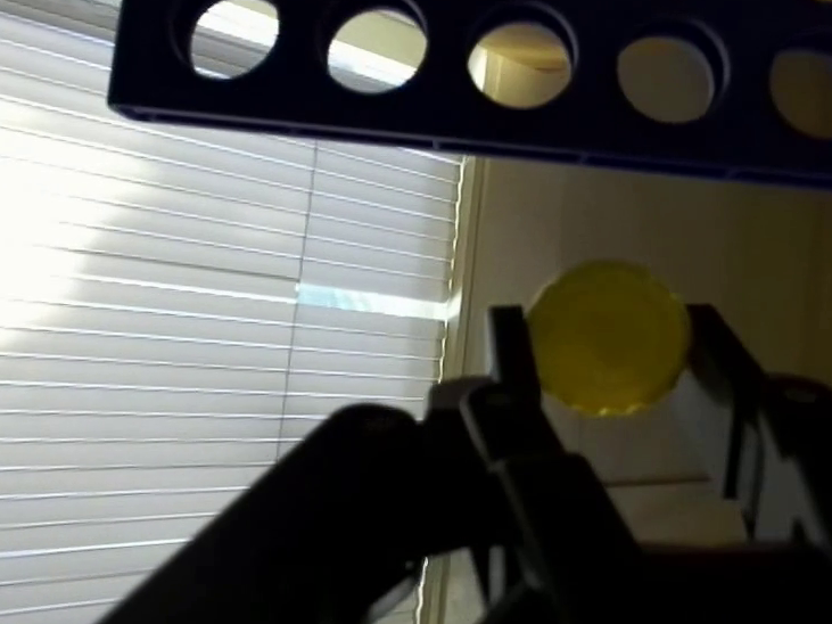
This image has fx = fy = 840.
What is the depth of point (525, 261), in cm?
90.1
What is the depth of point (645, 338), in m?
0.15
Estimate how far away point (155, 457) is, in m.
0.67
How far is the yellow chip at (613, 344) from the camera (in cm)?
15.8
